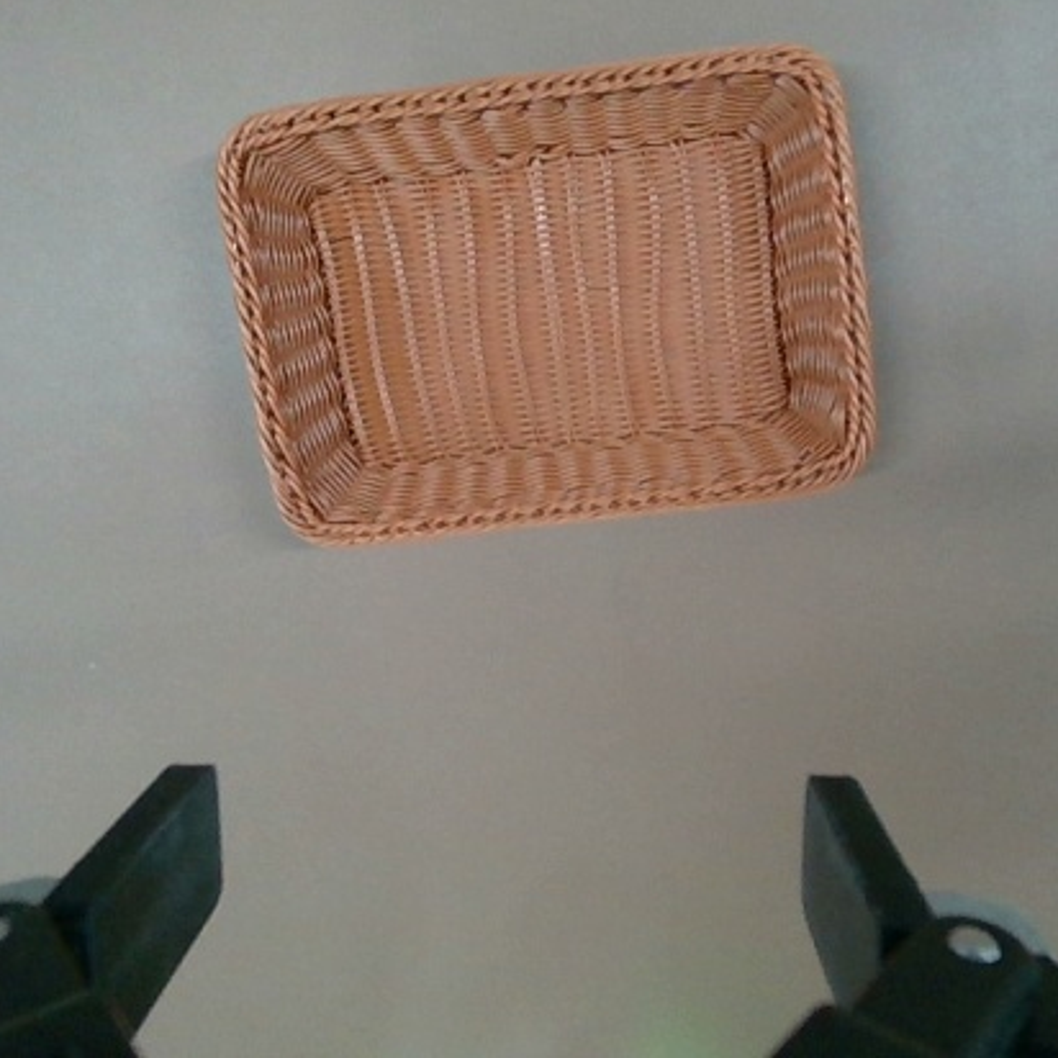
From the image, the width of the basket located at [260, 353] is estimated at 0.244 meters.
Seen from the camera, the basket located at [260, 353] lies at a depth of 0.558 meters.
